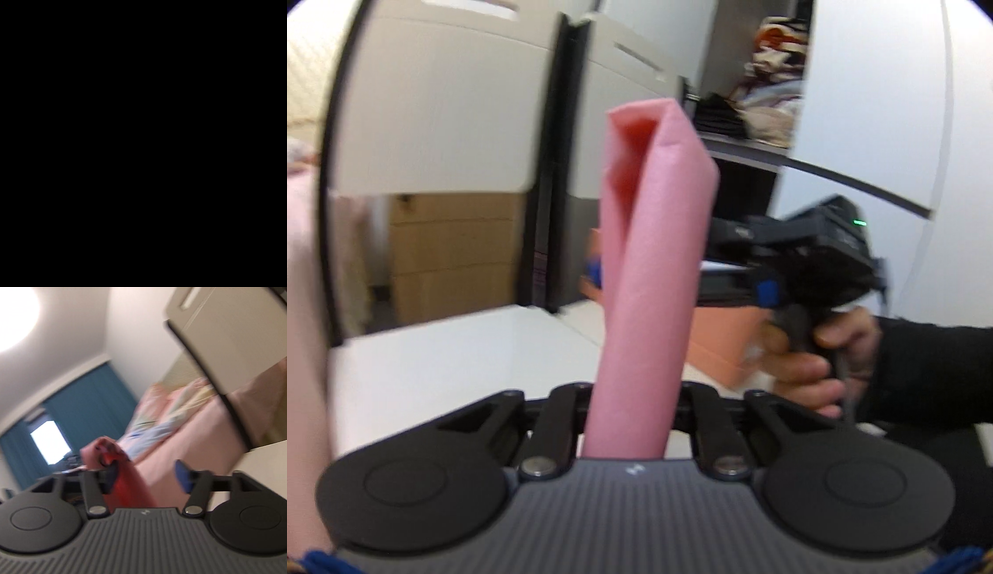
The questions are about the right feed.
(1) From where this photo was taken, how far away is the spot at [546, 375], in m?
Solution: 0.385
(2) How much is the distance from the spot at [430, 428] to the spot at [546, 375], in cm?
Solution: 33.0
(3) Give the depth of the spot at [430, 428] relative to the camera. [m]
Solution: 0.066
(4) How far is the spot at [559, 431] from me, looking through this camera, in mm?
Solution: 75
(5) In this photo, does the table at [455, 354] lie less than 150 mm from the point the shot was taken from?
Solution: no
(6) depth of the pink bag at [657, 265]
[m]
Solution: 0.091
